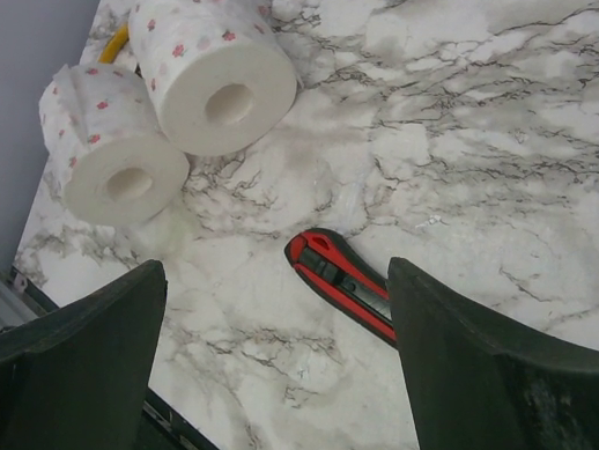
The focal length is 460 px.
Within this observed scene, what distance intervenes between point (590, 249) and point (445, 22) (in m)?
0.174

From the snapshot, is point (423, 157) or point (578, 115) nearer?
point (578, 115)

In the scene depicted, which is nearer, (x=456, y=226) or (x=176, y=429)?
(x=456, y=226)

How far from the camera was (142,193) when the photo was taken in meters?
0.422

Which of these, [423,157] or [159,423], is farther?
[159,423]

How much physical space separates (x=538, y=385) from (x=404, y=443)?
24.3cm

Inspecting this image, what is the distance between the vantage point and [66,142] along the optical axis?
1.236ft

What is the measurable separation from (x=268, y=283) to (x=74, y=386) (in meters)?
0.270

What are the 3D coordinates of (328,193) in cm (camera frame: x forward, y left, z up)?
(33.8, -2.2, 2.3)

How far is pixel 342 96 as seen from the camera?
1.137 feet

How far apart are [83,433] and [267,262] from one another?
27.1cm

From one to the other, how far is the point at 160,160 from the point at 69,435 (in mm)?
341

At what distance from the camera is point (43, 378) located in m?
0.076

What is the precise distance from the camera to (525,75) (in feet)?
0.881

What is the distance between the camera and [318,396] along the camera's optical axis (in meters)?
0.313

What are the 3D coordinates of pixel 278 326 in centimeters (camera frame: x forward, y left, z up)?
(34.4, 1.6, -7.6)

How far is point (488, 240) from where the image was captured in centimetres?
26.5

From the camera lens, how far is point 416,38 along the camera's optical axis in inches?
12.47

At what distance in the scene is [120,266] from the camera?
1.578 feet

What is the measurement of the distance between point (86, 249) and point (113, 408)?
47.3cm

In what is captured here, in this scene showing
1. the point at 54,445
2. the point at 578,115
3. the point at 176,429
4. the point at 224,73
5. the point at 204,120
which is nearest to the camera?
the point at 54,445

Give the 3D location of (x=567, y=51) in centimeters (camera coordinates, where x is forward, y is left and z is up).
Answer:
(25.7, -15.4, 10.0)

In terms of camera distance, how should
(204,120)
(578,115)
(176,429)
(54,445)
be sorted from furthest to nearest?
(176,429) → (204,120) → (578,115) → (54,445)
